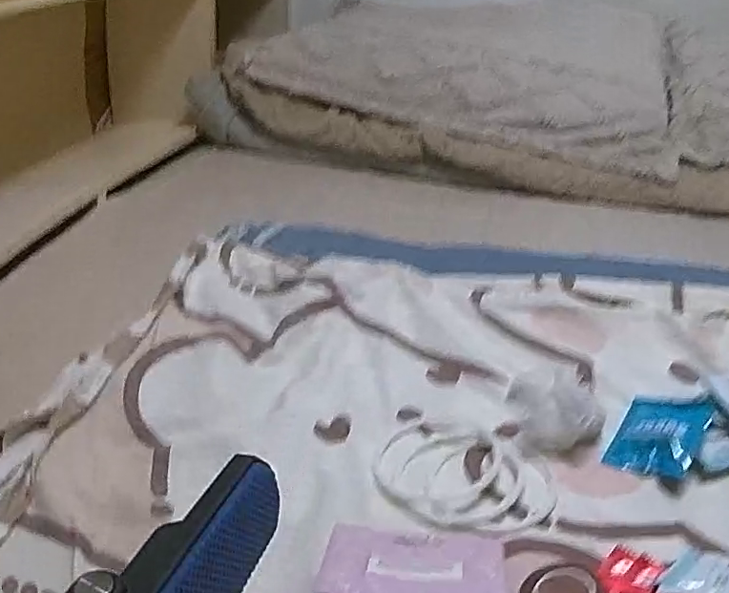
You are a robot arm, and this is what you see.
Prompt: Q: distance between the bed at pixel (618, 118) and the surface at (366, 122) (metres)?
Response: 0.379 m

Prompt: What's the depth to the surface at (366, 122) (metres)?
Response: 0.855 m

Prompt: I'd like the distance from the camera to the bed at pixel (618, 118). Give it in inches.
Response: 31.1 in

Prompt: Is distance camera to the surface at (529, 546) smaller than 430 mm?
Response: yes

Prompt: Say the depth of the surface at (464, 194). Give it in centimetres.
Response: 82.0 cm

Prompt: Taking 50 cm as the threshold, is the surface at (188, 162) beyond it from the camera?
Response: yes

